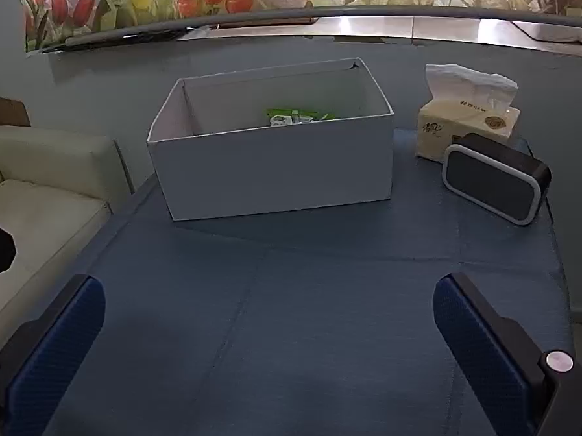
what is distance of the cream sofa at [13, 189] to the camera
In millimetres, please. 1144 millimetres.
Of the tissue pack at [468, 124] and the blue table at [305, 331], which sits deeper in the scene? The tissue pack is the farther one.
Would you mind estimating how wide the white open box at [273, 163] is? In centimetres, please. Best guess: 28.3 centimetres.
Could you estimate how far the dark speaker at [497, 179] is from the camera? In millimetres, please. The depth is 412 millimetres.
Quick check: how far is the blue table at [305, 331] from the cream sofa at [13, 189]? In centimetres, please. About 118.7 centimetres.
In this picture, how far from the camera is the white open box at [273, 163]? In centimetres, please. Roughly 45.8 centimetres.
